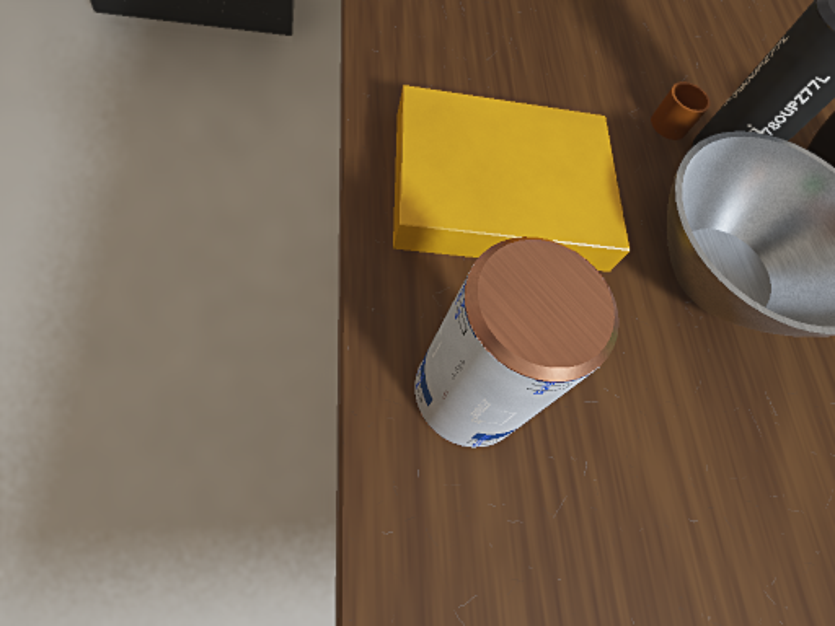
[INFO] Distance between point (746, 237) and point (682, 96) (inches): 5
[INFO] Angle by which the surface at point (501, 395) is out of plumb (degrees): 0
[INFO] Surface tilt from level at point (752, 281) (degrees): 0
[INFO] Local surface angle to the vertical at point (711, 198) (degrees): 35
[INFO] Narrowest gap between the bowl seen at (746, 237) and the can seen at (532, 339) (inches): 4
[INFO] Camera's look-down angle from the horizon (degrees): 62
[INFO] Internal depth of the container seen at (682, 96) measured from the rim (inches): 1
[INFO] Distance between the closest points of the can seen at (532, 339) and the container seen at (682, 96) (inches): 10
